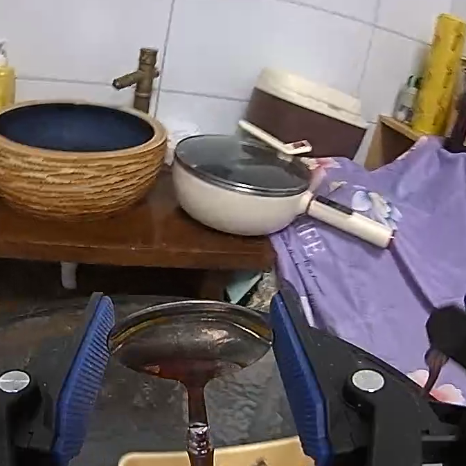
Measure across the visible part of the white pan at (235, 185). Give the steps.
True size ≈ 43.9 cm
Edges: (173, 166), (392, 234)
Size in pixels = √((392 − 173)² + (234 − 166)²) = 229 px
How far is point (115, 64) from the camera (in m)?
1.046
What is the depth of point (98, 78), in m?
1.053
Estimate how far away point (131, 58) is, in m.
1.047
